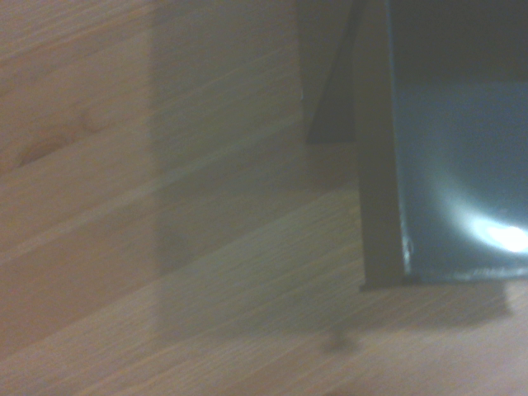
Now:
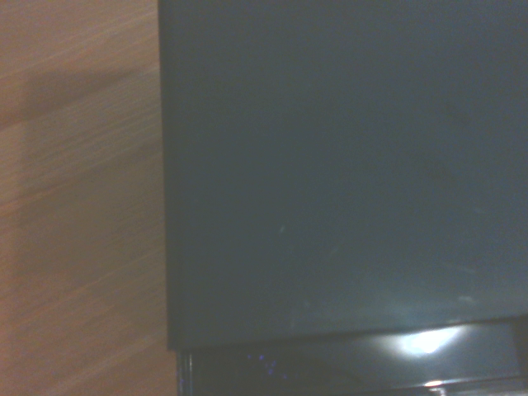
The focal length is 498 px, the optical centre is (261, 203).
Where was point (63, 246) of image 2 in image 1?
[193, 48]
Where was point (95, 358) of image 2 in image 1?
[226, 144]
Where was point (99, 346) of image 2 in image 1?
[229, 134]
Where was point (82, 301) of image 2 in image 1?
[212, 96]
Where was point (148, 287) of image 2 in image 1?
[270, 86]
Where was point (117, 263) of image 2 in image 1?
[241, 65]
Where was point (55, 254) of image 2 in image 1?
[186, 55]
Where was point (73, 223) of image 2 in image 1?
[200, 29]
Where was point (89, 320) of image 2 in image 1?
[219, 112]
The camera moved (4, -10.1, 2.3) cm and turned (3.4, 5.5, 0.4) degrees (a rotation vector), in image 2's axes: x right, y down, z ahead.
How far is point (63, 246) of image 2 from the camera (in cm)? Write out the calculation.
Same point in image 1: (193, 48)
Lens distortion: small
Without the rotation = (193, 48) rotated by (-3.4, -5.5, -0.4) degrees = (144, 78)
Parallax in y = 78 - 246 = -168 px
Pixels from centre = 78 - 203 = -125 px
Depth = (focal length * move down - pixels from centre * move ahead) / parallax = (498 * (-10.1) - (-125) * 2.3) / (-168) = (-5029.8 - (-287.5)) / (-168) = -4742.3 / (-168) = 28.2 cm
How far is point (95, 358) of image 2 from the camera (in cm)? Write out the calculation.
Same point in image 1: (226, 144)
Lens distortion: small
Without the rotation = (226, 144) rotated by (-3.4, -5.5, -0.4) degrees = (177, 174)
Parallax in y = 174 - 358 = -184 px
Pixels from centre = 174 - 203 = -29 px
Depth = (focal length * move down - pixels from centre * move ahead) / parallax = (498 * (-10.1) - (-29) * 2.3) / (-184) = (-5029.8 - (-66.7)) / (-184) = -4963.1 / (-184) = 27.0 cm
